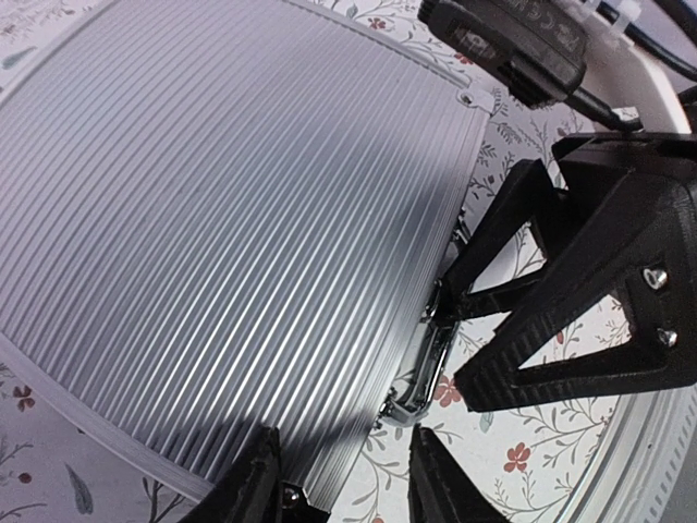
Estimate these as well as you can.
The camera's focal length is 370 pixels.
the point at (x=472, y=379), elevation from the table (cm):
8.0
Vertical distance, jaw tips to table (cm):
6.9
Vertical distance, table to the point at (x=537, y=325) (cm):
9.8
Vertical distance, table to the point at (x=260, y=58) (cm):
6.2
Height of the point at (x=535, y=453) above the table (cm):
0.0
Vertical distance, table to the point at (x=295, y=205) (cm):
6.2
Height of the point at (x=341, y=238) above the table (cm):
6.2
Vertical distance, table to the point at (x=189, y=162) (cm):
6.2
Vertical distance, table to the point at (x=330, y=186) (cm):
6.2
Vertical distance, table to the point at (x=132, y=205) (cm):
6.3
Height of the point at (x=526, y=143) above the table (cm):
0.0
